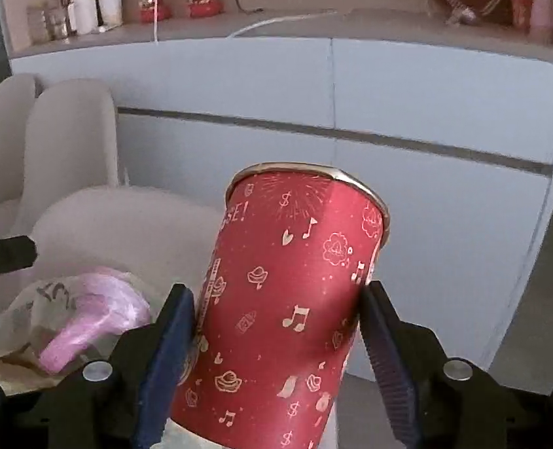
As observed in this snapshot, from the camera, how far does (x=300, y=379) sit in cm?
10.3

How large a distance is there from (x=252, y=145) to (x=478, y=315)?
0.634m

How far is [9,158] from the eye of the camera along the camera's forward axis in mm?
1190

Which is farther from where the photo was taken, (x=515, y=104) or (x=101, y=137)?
(x=101, y=137)

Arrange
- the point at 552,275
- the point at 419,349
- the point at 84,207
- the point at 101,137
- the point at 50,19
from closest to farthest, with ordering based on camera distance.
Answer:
1. the point at 419,349
2. the point at 84,207
3. the point at 101,137
4. the point at 50,19
5. the point at 552,275

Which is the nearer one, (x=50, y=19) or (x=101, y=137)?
(x=101, y=137)

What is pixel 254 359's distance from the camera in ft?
0.336

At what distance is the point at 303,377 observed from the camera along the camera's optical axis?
0.341ft

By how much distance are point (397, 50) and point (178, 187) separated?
2.213 feet

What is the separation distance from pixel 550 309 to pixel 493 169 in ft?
3.073

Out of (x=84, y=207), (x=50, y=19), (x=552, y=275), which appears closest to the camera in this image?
(x=84, y=207)

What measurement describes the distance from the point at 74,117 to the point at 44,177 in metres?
0.211

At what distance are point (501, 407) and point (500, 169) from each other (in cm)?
67.1

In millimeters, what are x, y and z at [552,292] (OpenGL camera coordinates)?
(1040, -280, -1260)

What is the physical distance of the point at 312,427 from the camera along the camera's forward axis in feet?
0.350

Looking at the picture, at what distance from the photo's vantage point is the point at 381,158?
28.73 inches

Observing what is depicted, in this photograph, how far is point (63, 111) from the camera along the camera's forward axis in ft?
2.840

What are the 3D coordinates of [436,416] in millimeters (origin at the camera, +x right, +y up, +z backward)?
(32, -39, -70)

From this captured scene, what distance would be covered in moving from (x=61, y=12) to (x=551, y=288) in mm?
2066

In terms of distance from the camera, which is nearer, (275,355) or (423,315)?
(275,355)

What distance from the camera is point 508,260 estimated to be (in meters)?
0.707

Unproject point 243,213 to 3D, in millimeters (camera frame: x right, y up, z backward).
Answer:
(-10, 3, -125)

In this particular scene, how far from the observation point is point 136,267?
373mm
